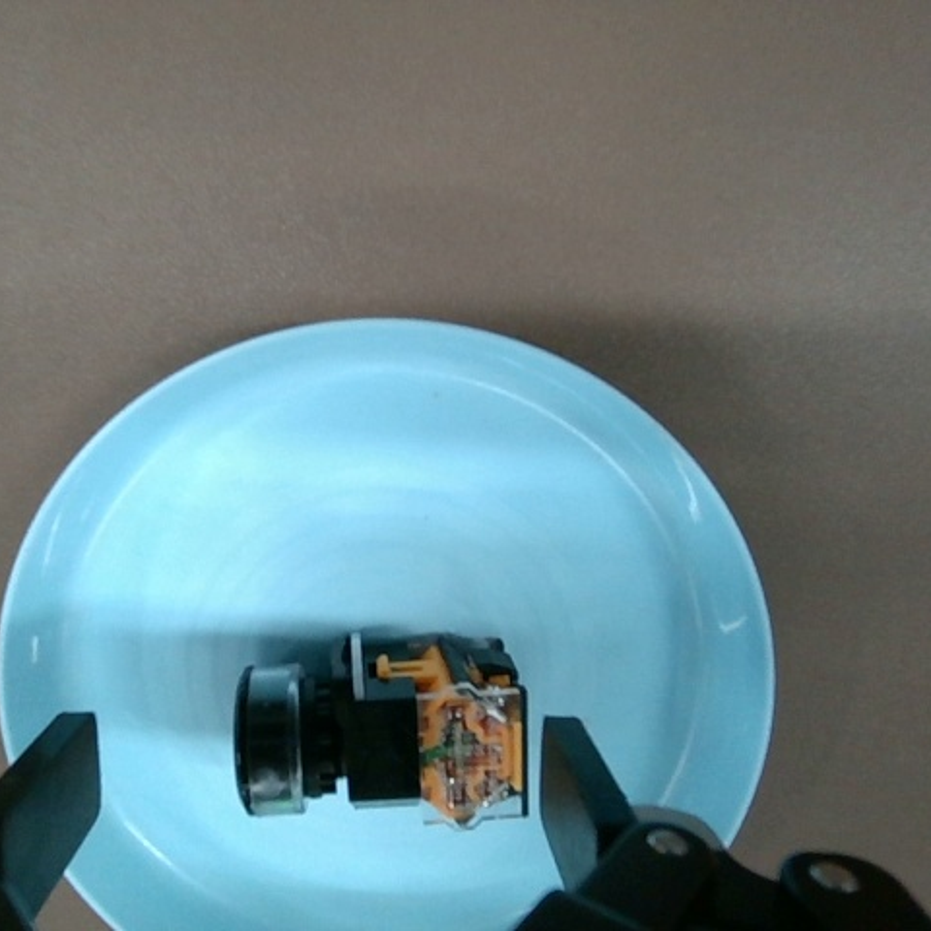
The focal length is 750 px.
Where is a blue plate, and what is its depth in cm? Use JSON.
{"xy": [328, 480], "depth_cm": 18.6}
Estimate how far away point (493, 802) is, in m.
0.175
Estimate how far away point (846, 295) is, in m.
0.179
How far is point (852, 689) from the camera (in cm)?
19.9
